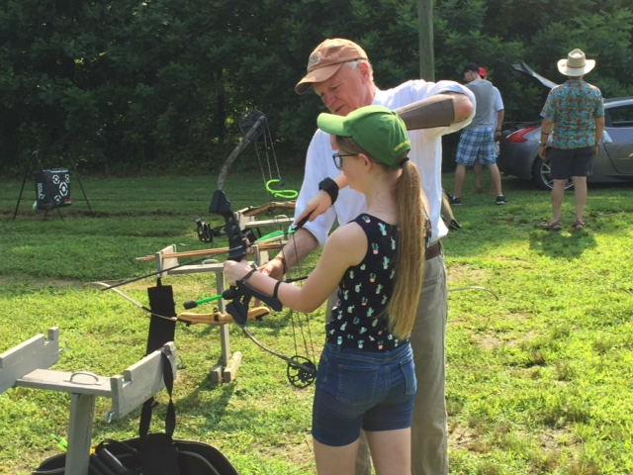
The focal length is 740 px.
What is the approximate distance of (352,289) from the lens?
230 cm

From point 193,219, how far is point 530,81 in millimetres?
8132

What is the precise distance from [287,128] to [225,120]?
3001 mm

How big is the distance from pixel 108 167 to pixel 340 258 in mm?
15873

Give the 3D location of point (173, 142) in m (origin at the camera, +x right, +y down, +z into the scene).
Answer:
(-3.40, -2.25, 17.53)

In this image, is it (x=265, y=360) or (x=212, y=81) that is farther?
(x=212, y=81)

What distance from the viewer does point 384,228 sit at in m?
2.26

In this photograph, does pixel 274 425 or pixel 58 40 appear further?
pixel 58 40

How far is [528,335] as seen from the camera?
16.8ft

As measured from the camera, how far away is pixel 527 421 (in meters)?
3.88

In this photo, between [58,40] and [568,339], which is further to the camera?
[58,40]

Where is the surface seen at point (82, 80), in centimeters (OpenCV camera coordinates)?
(-578, -387, 1820)

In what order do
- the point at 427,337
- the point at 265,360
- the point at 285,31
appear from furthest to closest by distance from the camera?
the point at 285,31 → the point at 265,360 → the point at 427,337

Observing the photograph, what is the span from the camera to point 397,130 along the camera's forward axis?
7.44 ft

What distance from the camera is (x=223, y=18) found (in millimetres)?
16562

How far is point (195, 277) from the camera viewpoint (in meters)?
7.04

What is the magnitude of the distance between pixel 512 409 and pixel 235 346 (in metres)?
2.03

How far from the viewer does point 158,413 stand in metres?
4.23

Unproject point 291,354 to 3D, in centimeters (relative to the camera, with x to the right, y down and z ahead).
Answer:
(-17, 80, 502)

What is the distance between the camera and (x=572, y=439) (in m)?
3.66

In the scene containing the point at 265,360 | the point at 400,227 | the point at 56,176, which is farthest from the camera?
the point at 56,176

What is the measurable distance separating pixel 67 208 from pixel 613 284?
8337 millimetres

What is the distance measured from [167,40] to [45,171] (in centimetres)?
689
